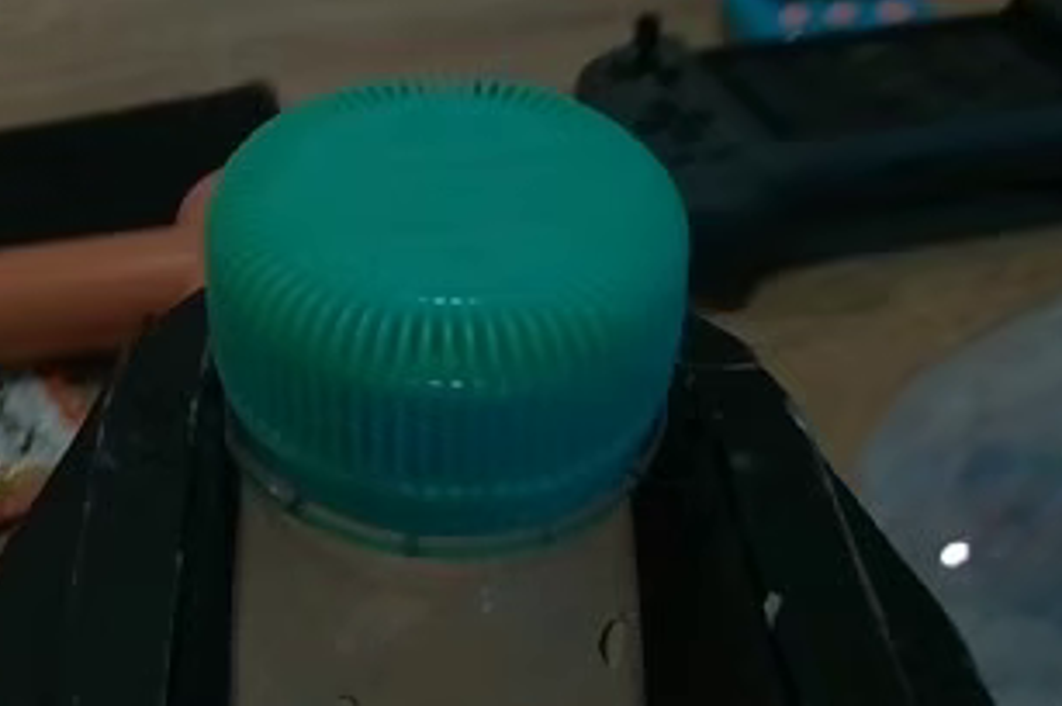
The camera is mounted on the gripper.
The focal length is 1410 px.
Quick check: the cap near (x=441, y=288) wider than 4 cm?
Nope.
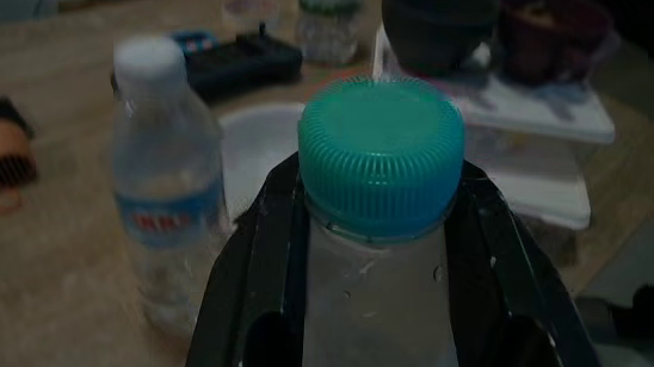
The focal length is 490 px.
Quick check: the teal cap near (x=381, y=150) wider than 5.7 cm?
Nope.
